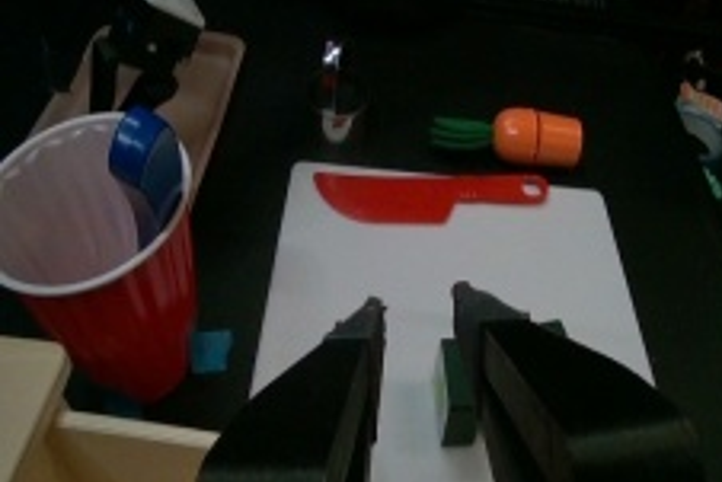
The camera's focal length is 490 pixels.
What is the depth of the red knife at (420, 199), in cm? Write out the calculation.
True size ≈ 17.2 cm
Edges: (323, 198), (541, 202)
Size in the image = √((541 - 323)² + (202 - 198)²) = 218 px
Distance from the camera = focal length × true size / size in the image = 490 × 17.2 / 218 = 38.7 cm
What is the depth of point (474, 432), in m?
0.28
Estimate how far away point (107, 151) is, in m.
0.27
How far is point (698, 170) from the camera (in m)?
0.44
